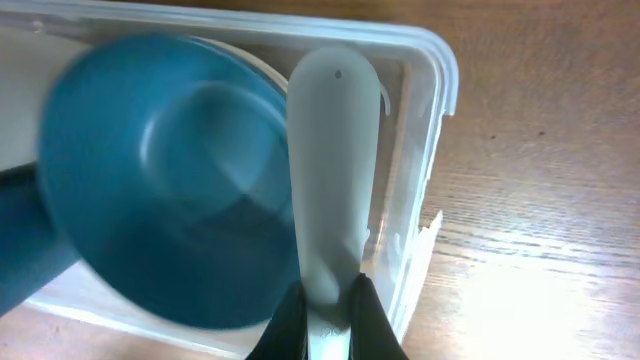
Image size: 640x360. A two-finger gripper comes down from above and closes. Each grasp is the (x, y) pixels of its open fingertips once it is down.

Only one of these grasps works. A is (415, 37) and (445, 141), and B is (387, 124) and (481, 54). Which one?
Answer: B

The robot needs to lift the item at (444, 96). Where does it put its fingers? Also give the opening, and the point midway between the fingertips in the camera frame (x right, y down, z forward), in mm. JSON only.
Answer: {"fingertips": [[388, 112], [477, 65]], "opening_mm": 42, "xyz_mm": [51, -40, 147]}

